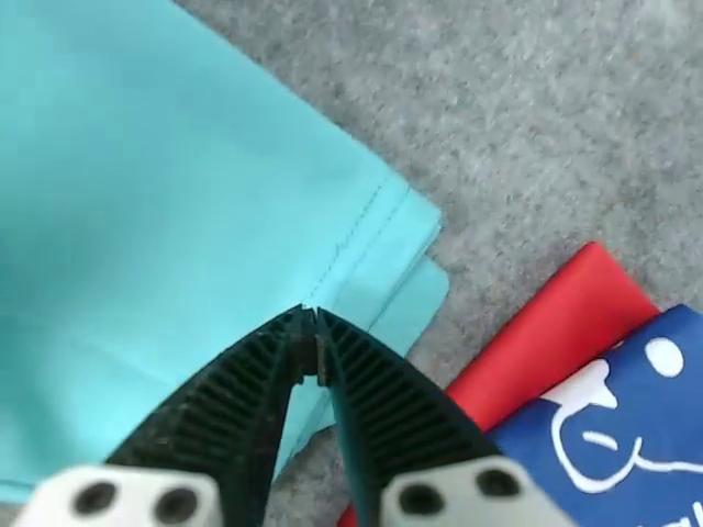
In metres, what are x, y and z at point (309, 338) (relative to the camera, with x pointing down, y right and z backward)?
(0.020, -0.009, -0.122)

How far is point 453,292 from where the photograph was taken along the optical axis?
0.563 feet

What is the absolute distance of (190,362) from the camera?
0.148m

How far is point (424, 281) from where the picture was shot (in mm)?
164

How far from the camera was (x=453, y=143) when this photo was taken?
0.157 metres

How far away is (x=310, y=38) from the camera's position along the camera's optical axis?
5.66 inches

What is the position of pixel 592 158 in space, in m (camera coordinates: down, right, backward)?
(-0.032, 0.081, -0.164)

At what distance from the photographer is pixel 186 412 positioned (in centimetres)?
9.2

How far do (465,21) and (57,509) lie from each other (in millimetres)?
151

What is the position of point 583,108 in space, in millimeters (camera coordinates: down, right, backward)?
(-47, 76, -160)

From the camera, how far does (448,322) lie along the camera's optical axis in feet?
0.572

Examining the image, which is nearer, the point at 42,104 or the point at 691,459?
the point at 42,104

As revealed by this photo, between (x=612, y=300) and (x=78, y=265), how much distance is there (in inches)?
6.52

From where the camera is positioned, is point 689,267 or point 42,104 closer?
point 42,104

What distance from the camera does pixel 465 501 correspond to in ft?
0.239

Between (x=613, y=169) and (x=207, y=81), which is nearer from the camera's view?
(x=207, y=81)

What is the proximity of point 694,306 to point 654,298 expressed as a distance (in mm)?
17

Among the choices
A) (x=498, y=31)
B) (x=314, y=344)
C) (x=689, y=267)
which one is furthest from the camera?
(x=689, y=267)

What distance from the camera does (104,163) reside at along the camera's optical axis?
135mm

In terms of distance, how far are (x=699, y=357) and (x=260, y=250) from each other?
13.8 cm

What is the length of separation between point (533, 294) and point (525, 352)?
21 mm

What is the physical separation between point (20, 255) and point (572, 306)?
16.9 cm

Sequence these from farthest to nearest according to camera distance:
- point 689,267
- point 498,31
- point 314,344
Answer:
point 689,267
point 498,31
point 314,344
